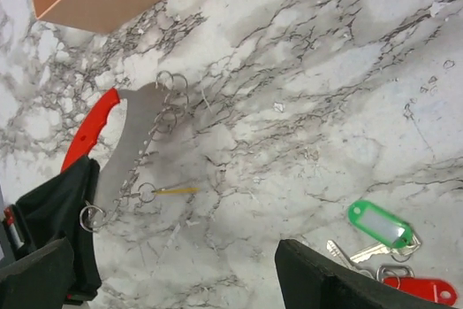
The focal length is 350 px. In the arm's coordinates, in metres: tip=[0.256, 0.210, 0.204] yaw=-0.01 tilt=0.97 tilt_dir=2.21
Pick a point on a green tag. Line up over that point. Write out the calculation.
Green tag: at (388, 228)
Where the gripper would land: (325, 196)
Gap right in the image: about 0.049 m
Gap up in the image: about -0.021 m
Image right, in the arm's axes = (cos(yaw), sin(yaw)) = (cos(-0.01), sin(-0.01)) = (1.000, -0.010)
Image up, in the arm's axes = (-sin(yaw), cos(yaw)) = (0.010, 1.000)
Move = gap right * image right + gap up * image up = 0.049 * (1.000, -0.010) + (-0.021) * (0.010, 1.000) = (0.049, -0.021) m
Target = tip + move = (0.256, 0.210) + (0.049, -0.021) = (0.305, 0.189) m
Length of the move = sqrt(0.049^2 + (-0.021)^2) = 0.053 m
Lined up before moving (within 0.02 m)? 0.053 >= 0.02, so no
